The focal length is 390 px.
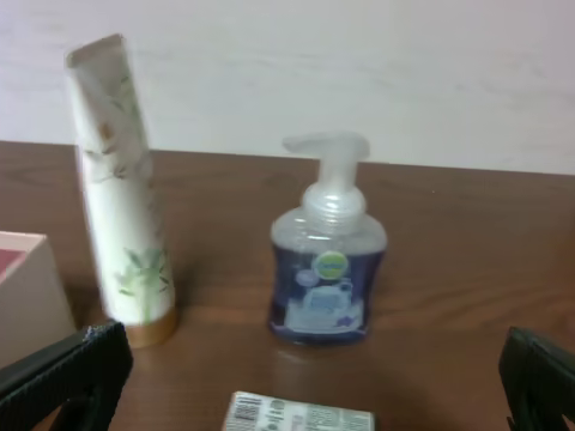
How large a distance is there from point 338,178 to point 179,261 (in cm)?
21.1

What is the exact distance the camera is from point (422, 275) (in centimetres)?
38.9

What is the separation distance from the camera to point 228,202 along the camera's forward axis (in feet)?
1.60

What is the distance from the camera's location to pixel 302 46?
52.4 cm

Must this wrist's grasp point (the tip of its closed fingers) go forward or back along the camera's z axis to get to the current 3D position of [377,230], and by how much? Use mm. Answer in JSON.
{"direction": "forward", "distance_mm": 175}

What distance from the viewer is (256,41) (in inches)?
20.54

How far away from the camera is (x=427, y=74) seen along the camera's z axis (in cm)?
53.9

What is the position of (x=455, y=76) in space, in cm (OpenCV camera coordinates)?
(24.1, -20.0, 53.9)

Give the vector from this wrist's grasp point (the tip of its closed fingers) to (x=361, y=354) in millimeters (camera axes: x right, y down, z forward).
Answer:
(53, 75, 207)

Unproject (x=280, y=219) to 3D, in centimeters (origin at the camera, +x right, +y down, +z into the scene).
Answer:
(-0.4, 0.3, 27.7)

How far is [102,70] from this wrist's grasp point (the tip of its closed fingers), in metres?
0.18

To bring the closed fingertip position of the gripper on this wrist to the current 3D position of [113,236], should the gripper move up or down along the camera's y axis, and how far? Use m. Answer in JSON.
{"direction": "up", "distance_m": 0.021}

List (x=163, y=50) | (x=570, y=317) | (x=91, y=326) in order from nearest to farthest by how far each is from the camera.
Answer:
(x=91, y=326) → (x=570, y=317) → (x=163, y=50)

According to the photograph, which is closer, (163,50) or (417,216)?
(417,216)

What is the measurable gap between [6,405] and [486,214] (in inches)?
21.25

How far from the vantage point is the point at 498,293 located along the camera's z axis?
37.0 cm

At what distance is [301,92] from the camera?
1.823ft

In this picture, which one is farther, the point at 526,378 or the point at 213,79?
the point at 213,79

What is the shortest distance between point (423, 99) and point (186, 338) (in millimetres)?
458

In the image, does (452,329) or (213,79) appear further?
(213,79)

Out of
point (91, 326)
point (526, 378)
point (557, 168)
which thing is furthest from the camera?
point (557, 168)

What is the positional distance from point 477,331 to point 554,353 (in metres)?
0.29

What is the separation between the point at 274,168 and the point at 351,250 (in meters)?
0.35

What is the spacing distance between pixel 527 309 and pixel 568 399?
340mm

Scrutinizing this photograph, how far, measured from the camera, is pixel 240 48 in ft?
1.73

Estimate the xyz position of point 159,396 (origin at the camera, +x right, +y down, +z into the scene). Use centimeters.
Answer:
(-8.5, 12.2, 26.5)

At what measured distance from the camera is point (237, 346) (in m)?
0.30
